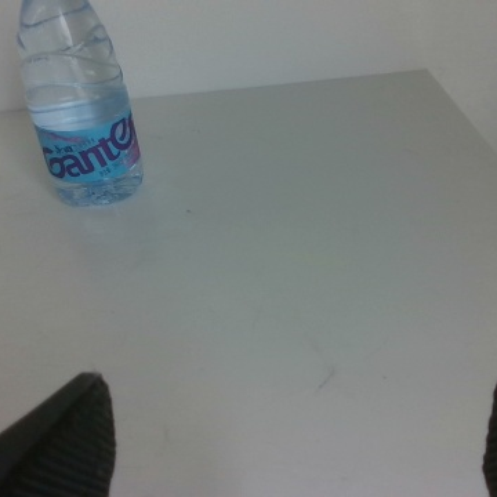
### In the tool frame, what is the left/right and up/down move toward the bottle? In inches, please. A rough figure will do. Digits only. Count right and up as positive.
(-5, 2)

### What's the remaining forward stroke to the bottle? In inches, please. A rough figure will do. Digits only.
13

